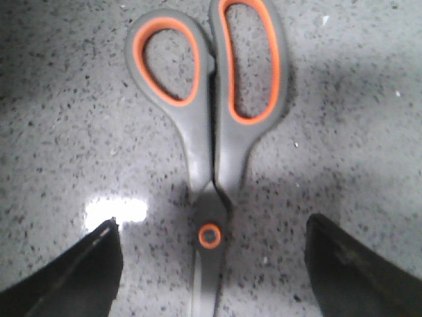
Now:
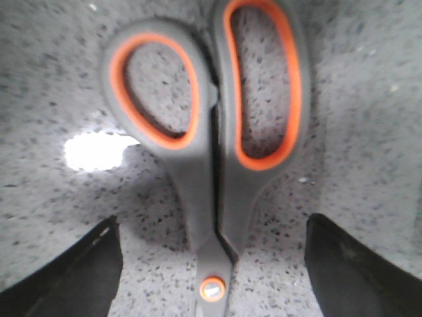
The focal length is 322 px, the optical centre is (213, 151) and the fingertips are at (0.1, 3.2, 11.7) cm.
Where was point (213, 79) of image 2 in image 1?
[211, 53]
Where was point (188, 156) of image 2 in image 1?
[190, 112]
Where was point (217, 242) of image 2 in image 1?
[214, 190]
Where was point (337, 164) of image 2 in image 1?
[316, 128]
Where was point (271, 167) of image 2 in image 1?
[259, 121]
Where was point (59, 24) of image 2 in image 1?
[97, 18]
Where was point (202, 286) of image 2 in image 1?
[200, 233]
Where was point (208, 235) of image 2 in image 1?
[206, 182]
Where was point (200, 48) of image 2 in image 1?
[202, 33]
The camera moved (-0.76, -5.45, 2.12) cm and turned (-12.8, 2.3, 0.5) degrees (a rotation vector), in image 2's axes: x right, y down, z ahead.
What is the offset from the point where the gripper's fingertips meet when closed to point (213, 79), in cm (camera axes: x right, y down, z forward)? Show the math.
In image 1: (211, 53)
Lens distortion: small
Corrected for the turn = (211, 53) rotated by (12.8, -2.3, -0.5) degrees = (196, -33)
Parallax in y = -33 - 79 = -112 px
Pixels from centre = -33 - 151 = -184 px
Depth = (focal length * move down - pixels from centre * move ahead) / parallax = (322 * (-5.45) - (-184) * 2.12) / (-112) = (-1754.9 - (-390.08)) / (-112) = -1364.82 / (-112) = 12.2 cm
Right of the camera = (x - centre x) * depth / focal length = (213 - 213) * 12.2 / 322 = 0.0 cm
Down from the camera = (y - centre y) * depth / focal length = (79 - 151) * 12.2 / 322 = -2.7 cm
From the fingertips = (right, down, depth) - fingertips = (0.0, -2.7, 12.2) - (0.1, 3.2, 11.7) = (-0.1, -5.9, 0.5) cm
Would the fingertips close on that exact spot? no
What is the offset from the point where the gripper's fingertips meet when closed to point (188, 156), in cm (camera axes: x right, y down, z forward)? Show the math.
In image 1: (190, 112)
Lens distortion: small
Corrected for the turn = (190, 112) rotated by (12.8, -2.3, -0.5) degrees = (175, 36)
Parallax in y = 36 - 156 = -120 px
Pixels from centre = 36 - 151 = -115 px
Depth = (focal length * move down - pixels from centre * move ahead) / parallax = (322 * (-5.45) - (-115) * 2.12) / (-120) = (-1754.9 - (-243.8)) / (-120) = -1511.1 / (-120) = 12.6 cm
Right of the camera = (x - centre x) * depth / focal length = (188 - 213) * 12.6 / 322 = -1.0 cm
Down from the camera = (y - centre y) * depth / focal length = (156 - 151) * 12.6 / 322 = 0.2 cm
From the fingertips = (right, down, depth) - fingertips = (-1.0, 0.2, 12.6) - (0.1, 3.2, 11.7) = (-1.1, -3.0, 0.9) cm
Would the fingertips close on that exact spot? no
